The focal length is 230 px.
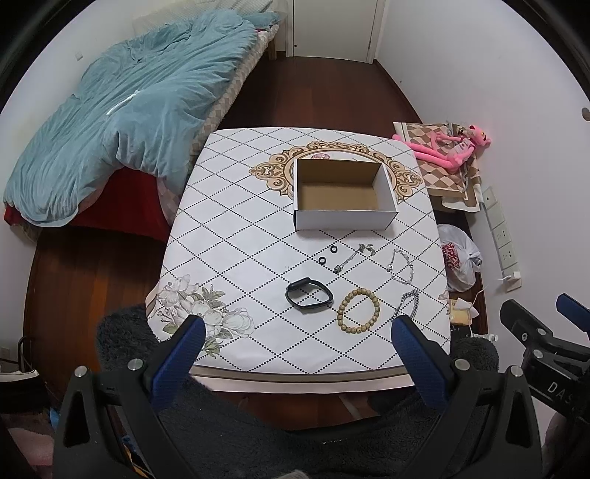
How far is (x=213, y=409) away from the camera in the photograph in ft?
0.893

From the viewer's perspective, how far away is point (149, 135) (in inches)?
14.89

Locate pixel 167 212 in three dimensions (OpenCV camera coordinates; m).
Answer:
(-0.352, -0.103, 0.542)

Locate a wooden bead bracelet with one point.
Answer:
(358, 310)

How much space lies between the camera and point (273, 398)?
26.37 inches

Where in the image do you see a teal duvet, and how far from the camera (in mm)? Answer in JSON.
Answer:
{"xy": [129, 111], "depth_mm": 352}

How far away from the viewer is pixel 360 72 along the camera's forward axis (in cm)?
161.1

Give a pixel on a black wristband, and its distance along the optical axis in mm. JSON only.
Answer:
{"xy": [309, 293], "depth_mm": 377}

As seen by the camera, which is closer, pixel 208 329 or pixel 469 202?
pixel 208 329

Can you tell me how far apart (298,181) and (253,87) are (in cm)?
152.5

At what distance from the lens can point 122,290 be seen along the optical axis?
781mm

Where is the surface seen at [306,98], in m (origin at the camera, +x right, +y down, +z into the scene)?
(0.066, -1.076, 1.343)

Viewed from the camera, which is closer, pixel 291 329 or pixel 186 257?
pixel 291 329

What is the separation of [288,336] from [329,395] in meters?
0.512

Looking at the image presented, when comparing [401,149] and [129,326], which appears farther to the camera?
[401,149]

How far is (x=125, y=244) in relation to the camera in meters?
0.860

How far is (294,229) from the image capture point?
16.68 inches

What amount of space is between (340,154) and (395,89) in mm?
1639

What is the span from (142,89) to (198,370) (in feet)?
3.128

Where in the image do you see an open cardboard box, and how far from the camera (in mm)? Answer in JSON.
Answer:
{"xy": [345, 193], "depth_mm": 456}

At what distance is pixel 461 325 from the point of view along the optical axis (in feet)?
2.297
